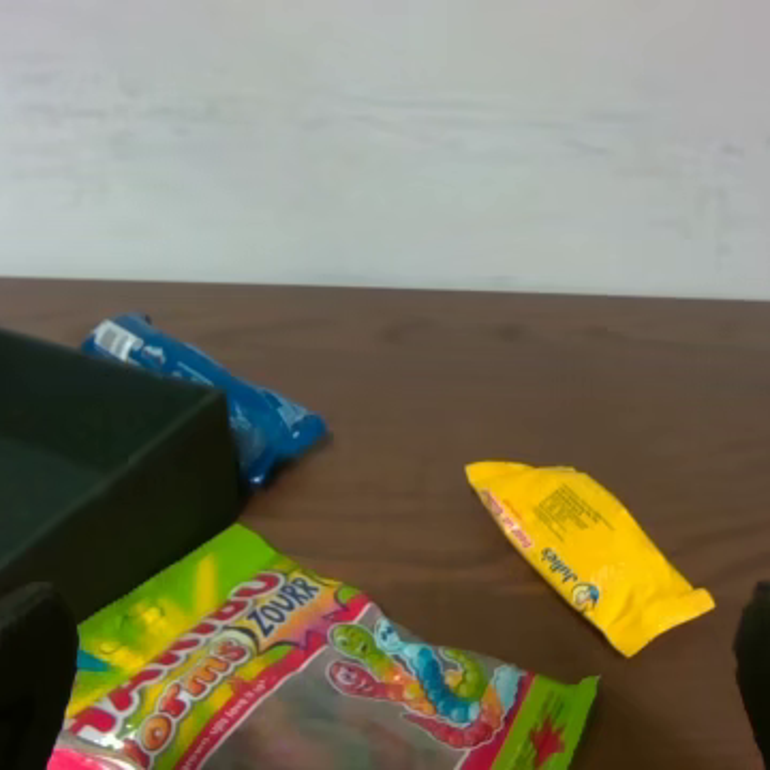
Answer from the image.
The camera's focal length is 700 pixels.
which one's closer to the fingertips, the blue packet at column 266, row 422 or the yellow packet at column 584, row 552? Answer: The yellow packet.
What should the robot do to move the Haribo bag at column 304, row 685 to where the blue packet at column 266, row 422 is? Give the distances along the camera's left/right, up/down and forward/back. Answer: 0.039 m left, 0.086 m up, 0.138 m forward.
